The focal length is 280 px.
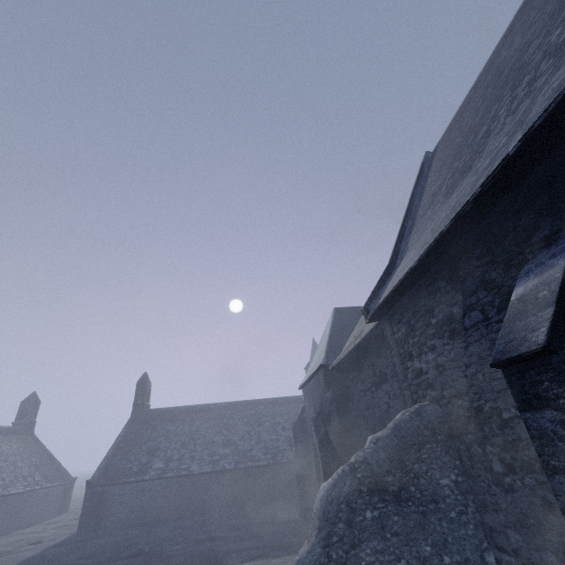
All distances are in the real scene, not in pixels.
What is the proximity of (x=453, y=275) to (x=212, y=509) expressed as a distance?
27200mm

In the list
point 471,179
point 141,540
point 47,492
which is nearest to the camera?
point 471,179

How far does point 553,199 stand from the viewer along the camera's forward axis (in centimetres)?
323

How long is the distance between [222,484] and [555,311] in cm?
2801

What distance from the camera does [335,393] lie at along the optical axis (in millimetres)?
14156

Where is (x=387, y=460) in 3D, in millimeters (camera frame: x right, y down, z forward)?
(1813, 3082, 4895)

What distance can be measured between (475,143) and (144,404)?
1410 inches

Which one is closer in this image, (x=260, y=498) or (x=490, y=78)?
(x=490, y=78)

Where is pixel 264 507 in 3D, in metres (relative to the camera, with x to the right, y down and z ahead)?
(-1.37, 17.06, 21.45)

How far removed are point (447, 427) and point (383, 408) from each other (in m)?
4.16

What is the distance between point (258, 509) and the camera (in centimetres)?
2114

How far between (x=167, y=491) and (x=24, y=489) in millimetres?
14938

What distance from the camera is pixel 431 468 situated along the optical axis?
4844 mm

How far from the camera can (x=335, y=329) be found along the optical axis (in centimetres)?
1781

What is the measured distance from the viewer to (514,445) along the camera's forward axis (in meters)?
3.86

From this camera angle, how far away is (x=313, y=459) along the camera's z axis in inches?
687

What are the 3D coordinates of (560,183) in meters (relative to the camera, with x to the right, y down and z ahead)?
(3.10, -1.11, 3.16)

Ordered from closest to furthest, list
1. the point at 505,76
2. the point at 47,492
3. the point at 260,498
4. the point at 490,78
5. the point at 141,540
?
the point at 505,76 → the point at 490,78 → the point at 141,540 → the point at 260,498 → the point at 47,492

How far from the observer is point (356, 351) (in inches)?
440

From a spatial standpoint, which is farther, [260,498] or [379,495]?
[260,498]

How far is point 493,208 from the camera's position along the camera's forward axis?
4.02m

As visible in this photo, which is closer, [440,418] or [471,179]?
[471,179]

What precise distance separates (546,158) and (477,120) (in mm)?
4244
